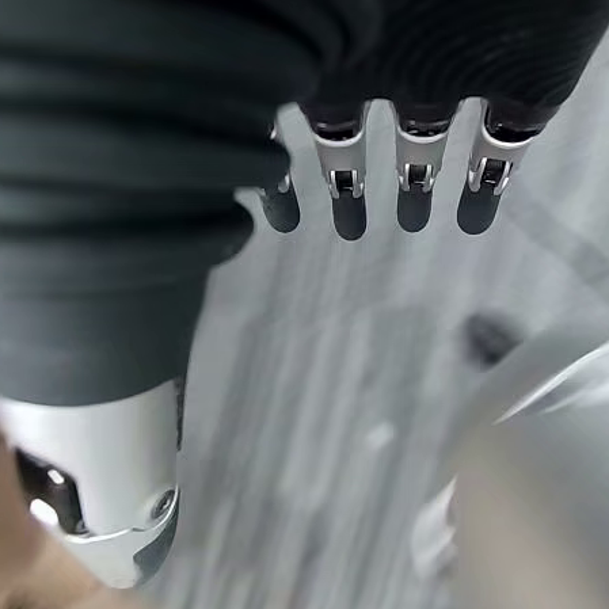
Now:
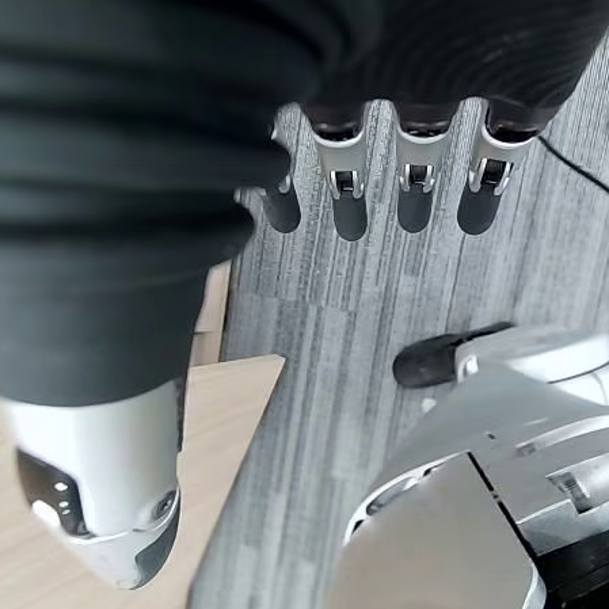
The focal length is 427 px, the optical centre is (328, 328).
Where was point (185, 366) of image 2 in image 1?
on the gripper
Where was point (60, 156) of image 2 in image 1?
on the gripper
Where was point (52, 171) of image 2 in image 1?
on the gripper
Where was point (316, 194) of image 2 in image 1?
hidden
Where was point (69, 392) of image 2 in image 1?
on the gripper
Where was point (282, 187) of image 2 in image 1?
on the gripper
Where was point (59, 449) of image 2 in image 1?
on the gripper
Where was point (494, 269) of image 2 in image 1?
[451, 309]
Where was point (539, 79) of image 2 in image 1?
on the gripper
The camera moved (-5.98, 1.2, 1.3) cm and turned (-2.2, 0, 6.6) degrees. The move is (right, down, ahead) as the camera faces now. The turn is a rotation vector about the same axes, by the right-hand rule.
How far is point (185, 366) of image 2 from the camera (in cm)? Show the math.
Same point in image 1: it moves with the camera, so can't triangulate
Depth by eye ~ 7.2 cm
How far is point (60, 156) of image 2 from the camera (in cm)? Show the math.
Same point in image 1: it moves with the camera, so can't triangulate
Depth by eye ~ 4.4 cm
